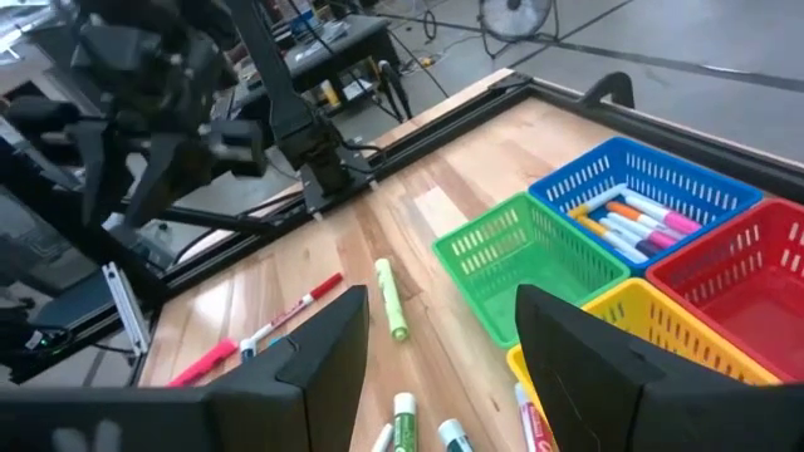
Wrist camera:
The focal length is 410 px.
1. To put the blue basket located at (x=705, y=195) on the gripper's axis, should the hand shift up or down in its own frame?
Down
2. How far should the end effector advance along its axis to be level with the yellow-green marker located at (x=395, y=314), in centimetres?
About 26.8 cm
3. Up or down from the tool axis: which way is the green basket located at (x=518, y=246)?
Down
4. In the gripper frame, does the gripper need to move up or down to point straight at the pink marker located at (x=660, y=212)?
Down
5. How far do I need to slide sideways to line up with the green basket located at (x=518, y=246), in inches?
Right by 4.4 in
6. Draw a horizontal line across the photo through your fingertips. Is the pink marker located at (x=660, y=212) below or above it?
Above
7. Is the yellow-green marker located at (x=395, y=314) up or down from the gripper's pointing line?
Down
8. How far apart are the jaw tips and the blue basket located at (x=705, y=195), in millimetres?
About 343 mm
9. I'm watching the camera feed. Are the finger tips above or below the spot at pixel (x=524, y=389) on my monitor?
Above
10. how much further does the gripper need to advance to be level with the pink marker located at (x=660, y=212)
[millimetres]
About 259 mm
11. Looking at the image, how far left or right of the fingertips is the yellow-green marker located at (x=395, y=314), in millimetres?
Left by 20 mm
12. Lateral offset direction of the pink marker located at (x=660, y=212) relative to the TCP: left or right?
Right
